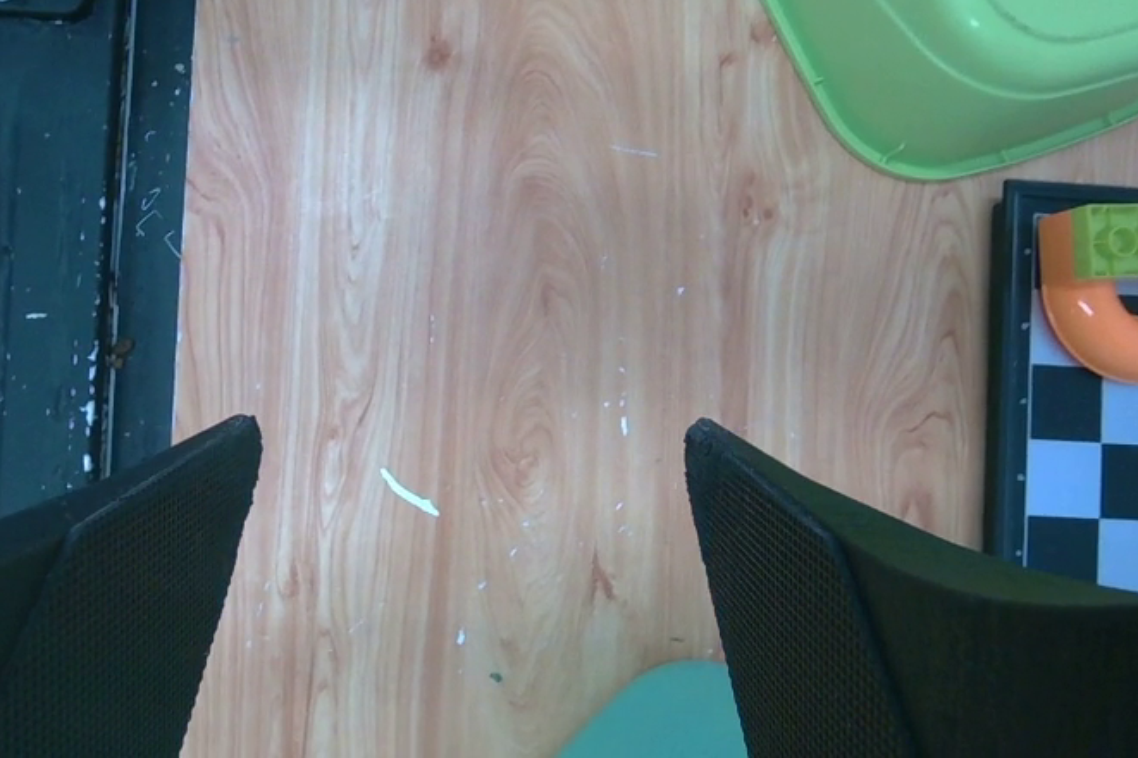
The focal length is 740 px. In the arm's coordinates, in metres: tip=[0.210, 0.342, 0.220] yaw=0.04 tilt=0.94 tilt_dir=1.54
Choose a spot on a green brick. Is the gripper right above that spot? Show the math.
Green brick: pixel (1137, 240)
Where the gripper would land: (447, 412)
Error right in the image ≈ 0.298 m
Error up in the image ≈ 0.076 m
Image right, in the arm's axes = (cos(yaw), sin(yaw)) = (cos(0.04), sin(0.04)) = (0.999, 0.040)
Image up, in the arm's axes = (-sin(yaw), cos(yaw)) = (-0.040, 0.999)
Move = error right × image right + error up × image up = 0.298 × (0.999, 0.040) + 0.076 × (-0.040, 0.999) = (0.295, 0.088) m
Target = tip + move = (0.210, 0.342) + (0.295, 0.088) = (0.505, 0.430) m
Distance to move = √(0.295² + 0.088²) = 0.308 m
Lined up (within 0.02 m)? 0.308 ≥ 0.02, so no
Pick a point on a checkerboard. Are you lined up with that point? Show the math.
Checkerboard: pixel (1111, 500)
Where the gripper would land: (447, 412)
Error right in the image ≈ 0.313 m
Error up in the image ≈ -0.041 m
Image right, in the arm's axes = (cos(yaw), sin(yaw)) = (cos(0.04), sin(0.04)) = (0.999, 0.040)
Image up, in the arm's axes = (-sin(yaw), cos(yaw)) = (-0.040, 0.999)
Move = error right × image right + error up × image up = 0.313 × (0.999, 0.040) + (-0.041) × (-0.040, 0.999) = (0.314, -0.028) m
Target = tip + move = (0.210, 0.342) + (0.314, -0.028) = (0.524, 0.314) m
Distance to move = √(0.314² + (-0.028)²) = 0.315 m
Lined up (within 0.02 m)? 0.315 ≥ 0.02, so no
